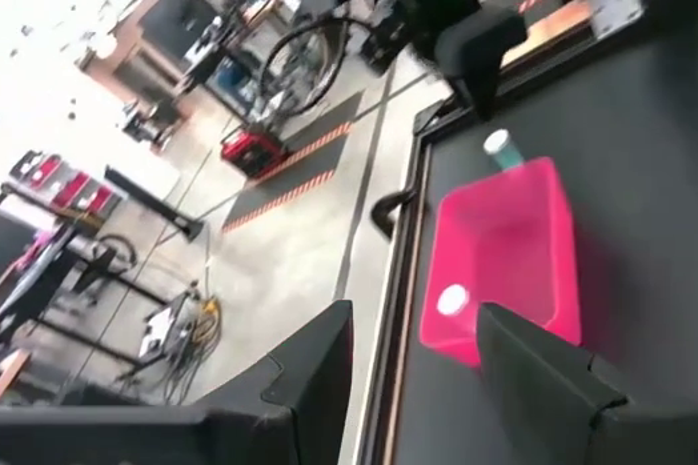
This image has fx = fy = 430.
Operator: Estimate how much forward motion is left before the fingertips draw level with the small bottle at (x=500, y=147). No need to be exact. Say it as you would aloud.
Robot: forty centimetres
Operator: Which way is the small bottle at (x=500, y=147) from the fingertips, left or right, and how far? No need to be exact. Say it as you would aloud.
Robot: right thirteen centimetres
